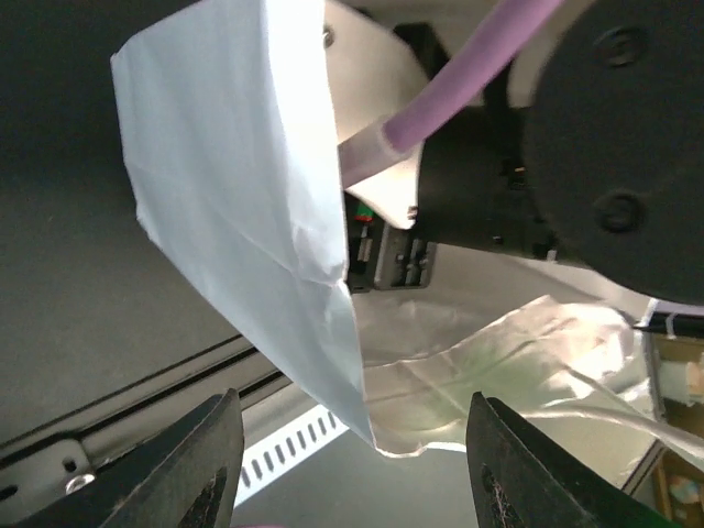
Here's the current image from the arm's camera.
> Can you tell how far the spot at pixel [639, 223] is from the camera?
7.1 centimetres.
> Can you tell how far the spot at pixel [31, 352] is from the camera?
26.8 centimetres.
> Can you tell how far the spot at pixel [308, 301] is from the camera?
10.4 centimetres.
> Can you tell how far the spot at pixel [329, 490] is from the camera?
39.8 centimetres.
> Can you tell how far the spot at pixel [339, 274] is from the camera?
9.6 centimetres.
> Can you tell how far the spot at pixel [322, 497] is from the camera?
39.4 centimetres.
